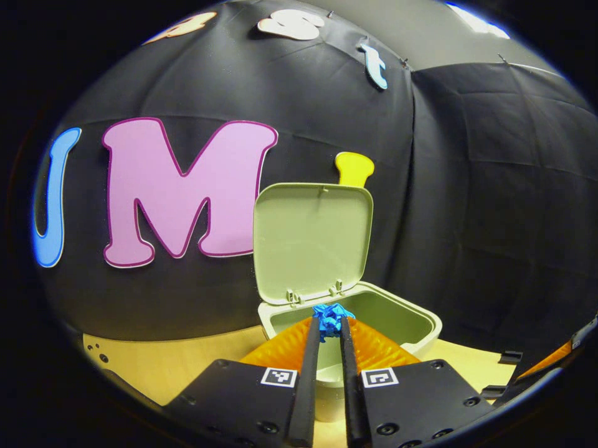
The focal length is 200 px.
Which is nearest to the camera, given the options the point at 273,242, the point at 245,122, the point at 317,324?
the point at 317,324

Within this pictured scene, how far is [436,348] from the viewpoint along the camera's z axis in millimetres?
346

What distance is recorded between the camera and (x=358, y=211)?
12.53 inches

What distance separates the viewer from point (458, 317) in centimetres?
53.2

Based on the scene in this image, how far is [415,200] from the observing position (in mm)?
686

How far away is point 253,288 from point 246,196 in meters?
0.235

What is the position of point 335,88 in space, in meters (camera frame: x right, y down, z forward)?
(0.082, -0.434, 0.434)

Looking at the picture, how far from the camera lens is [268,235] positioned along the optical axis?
0.263 meters

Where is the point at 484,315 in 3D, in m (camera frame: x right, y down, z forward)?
(0.688, 0.397, 0.430)

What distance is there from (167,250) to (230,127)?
0.933 ft

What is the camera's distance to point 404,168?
66.6 centimetres

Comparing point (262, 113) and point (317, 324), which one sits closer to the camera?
point (317, 324)

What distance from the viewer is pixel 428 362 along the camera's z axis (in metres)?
0.050

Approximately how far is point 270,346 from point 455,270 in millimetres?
795

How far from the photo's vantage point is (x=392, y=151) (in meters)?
0.608

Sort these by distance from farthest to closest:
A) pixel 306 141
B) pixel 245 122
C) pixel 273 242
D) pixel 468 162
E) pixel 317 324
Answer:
pixel 468 162 → pixel 306 141 → pixel 245 122 → pixel 273 242 → pixel 317 324

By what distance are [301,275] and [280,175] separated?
24.1 centimetres

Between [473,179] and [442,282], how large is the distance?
48.5 cm

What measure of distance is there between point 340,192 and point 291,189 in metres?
0.081

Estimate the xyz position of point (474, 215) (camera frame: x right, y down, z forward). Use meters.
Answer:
(0.638, -0.045, 0.523)

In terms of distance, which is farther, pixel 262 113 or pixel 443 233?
pixel 443 233

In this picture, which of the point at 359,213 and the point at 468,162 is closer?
the point at 359,213

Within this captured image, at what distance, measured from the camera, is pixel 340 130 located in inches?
18.69
